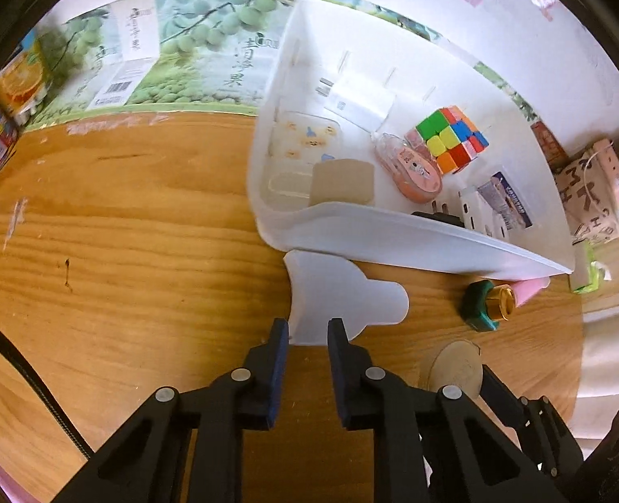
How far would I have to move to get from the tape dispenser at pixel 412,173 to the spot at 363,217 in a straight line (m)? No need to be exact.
0.14 meters

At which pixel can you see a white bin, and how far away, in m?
388,238, 0.12 meters

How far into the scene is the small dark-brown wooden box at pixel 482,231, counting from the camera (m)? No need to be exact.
can't see any small dark-brown wooden box

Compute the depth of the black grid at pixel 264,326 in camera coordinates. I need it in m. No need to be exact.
no black grid in this image

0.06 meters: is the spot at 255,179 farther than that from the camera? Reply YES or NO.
YES

